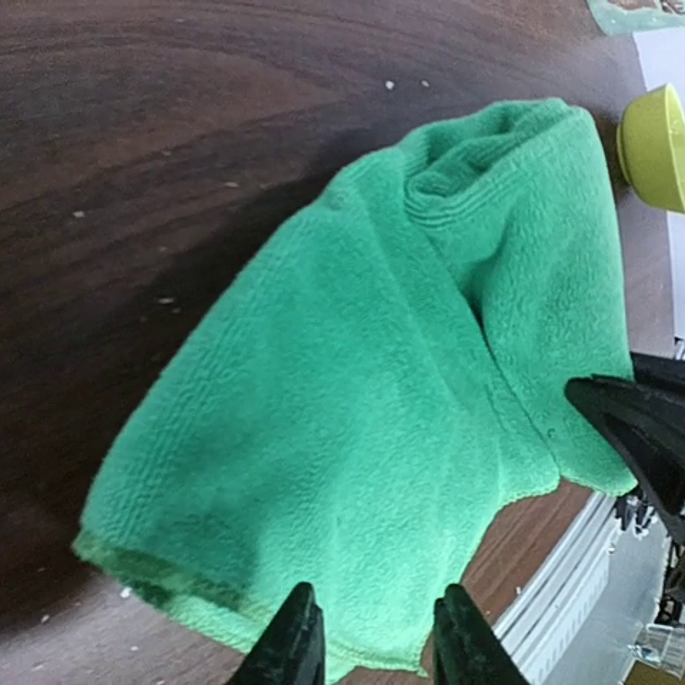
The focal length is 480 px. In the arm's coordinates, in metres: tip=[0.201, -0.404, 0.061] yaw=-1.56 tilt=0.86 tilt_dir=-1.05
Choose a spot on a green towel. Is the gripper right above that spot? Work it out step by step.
Green towel: pixel (336, 435)
Spot straight below the gripper: (287, 555)
Gap right in the image ≈ 0.020 m
Gap up in the image ≈ 0.030 m
Image right, in the arm's axes = (cos(yaw), sin(yaw)) = (cos(-1.56), sin(-1.56)) = (0.011, -1.000)
Image up, in the arm's axes = (-sin(yaw), cos(yaw)) = (1.000, 0.011)
Move = gap right × image right + gap up × image up = 0.020 × (0.011, -1.000) + 0.030 × (1.000, 0.011) = (0.030, -0.020) m
Goal = tip + move = (0.201, -0.404) + (0.030, -0.020) = (0.231, -0.424) m
Length of the move = √(0.030² + (-0.020)²) = 0.036 m
Lined up (within 0.02 m)? 0.036 ≥ 0.02, so no
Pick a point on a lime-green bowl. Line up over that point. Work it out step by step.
Lime-green bowl: pixel (652, 134)
Spot straight below the gripper: (287, 555)
Gap right in the image ≈ 0.293 m
Gap up in the image ≈ 0.211 m
Image right, in the arm's axes = (cos(yaw), sin(yaw)) = (cos(-1.56), sin(-1.56)) = (0.011, -1.000)
Image up, in the arm's axes = (-sin(yaw), cos(yaw)) = (1.000, 0.011)
Move = gap right × image right + gap up × image up = 0.293 × (0.011, -1.000) + 0.211 × (1.000, 0.011) = (0.214, -0.291) m
Goal = tip + move = (0.201, -0.404) + (0.214, -0.291) = (0.415, -0.695) m
Length of the move = √(0.214² + (-0.291)²) = 0.361 m
Lined up already (within 0.02 m)? 0.361 ≥ 0.02, so no
